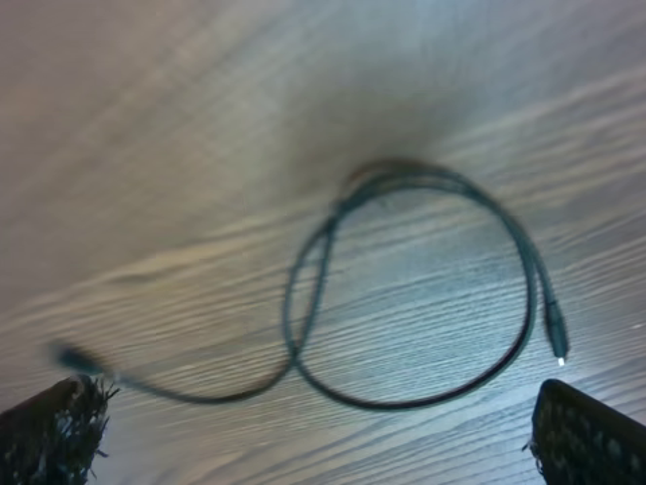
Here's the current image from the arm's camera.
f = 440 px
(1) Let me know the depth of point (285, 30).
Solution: approximately 9.1 inches
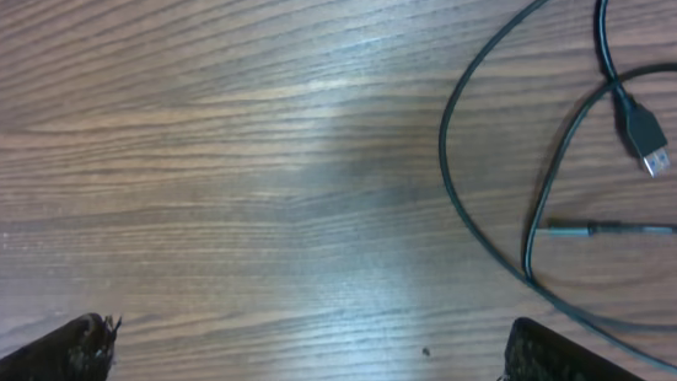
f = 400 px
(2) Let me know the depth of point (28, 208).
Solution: approximately 12.0 inches
